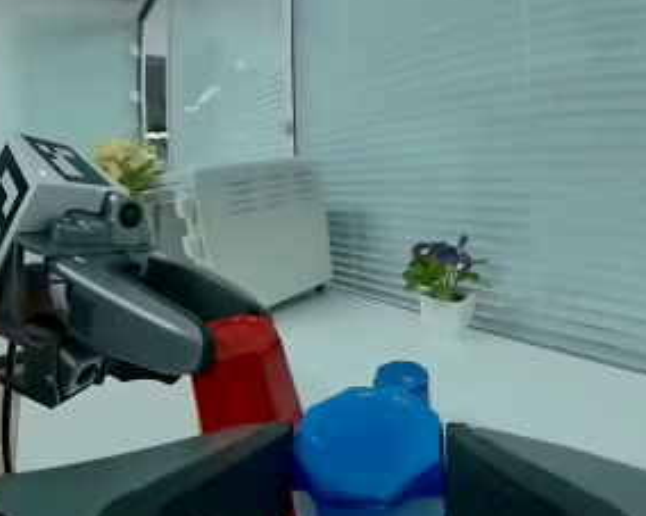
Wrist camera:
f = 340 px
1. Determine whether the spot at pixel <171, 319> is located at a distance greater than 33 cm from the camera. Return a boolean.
False
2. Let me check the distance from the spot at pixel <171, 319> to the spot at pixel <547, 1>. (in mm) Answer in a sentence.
A straight line from the spot at pixel <171, 319> to the spot at pixel <547, 1> would be 568 mm long.
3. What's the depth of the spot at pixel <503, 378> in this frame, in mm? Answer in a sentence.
From the lens, the spot at pixel <503, 378> is about 369 mm away.
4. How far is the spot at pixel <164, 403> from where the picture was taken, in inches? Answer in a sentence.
The spot at pixel <164, 403> appears at a camera distance of 15.1 in.
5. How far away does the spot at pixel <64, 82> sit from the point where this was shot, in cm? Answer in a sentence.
In this image, the depth of the spot at pixel <64, 82> is roughly 190.4 cm.
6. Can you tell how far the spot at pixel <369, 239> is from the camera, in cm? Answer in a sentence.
Along the camera's viewing axis, the spot at pixel <369, 239> is 69.9 cm out.
